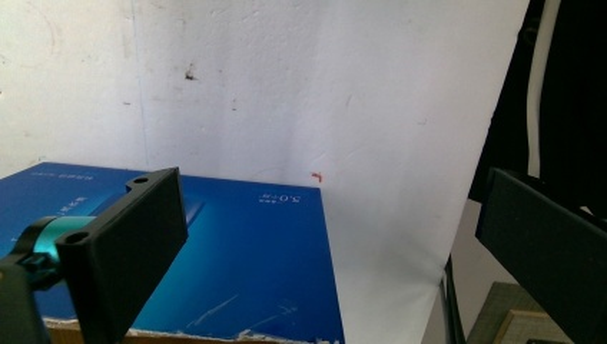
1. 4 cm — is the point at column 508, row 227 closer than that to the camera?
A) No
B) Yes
A)
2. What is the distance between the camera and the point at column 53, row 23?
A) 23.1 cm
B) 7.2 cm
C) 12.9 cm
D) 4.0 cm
A)
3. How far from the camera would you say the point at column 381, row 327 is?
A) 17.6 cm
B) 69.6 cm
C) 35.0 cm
C)
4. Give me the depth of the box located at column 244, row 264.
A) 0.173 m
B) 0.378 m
A)
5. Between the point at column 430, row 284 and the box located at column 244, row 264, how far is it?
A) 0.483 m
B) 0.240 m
B)
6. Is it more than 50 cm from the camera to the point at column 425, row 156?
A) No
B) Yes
A)
